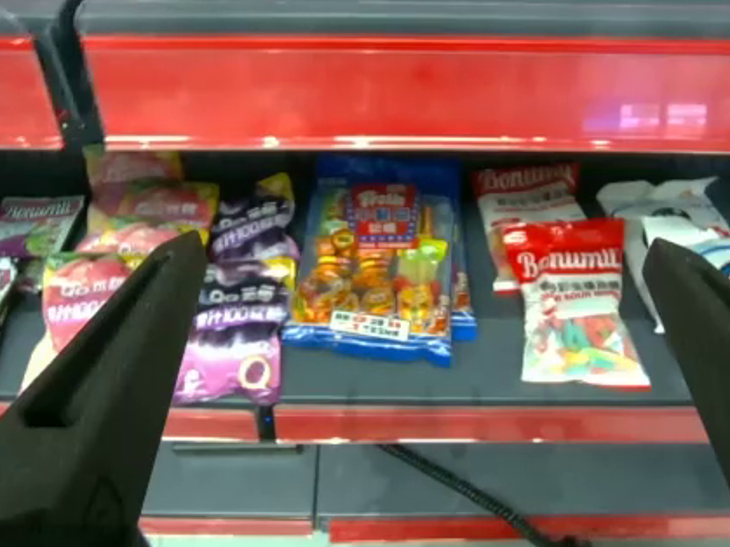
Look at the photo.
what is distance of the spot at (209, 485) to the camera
880 millimetres.
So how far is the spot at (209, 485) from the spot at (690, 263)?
About 886 millimetres apart.
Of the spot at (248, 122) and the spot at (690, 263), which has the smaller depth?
The spot at (690, 263) is nearer the lens.
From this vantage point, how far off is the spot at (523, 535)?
Around 859 millimetres.
